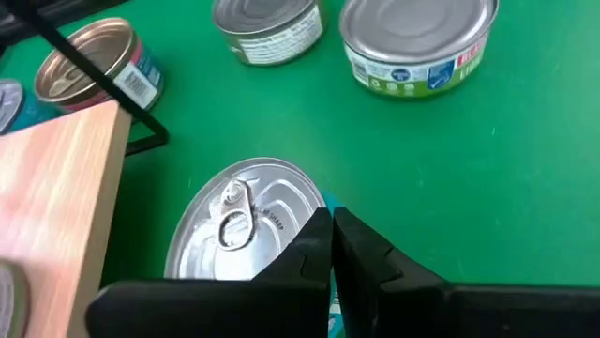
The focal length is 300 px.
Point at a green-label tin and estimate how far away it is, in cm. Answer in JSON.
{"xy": [415, 40], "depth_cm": 16.5}
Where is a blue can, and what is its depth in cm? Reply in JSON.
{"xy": [23, 112], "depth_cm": 24.4}
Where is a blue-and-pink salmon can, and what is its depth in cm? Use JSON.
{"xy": [107, 41], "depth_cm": 23.4}
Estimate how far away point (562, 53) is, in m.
0.173
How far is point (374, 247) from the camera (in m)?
0.075
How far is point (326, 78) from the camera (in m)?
0.212
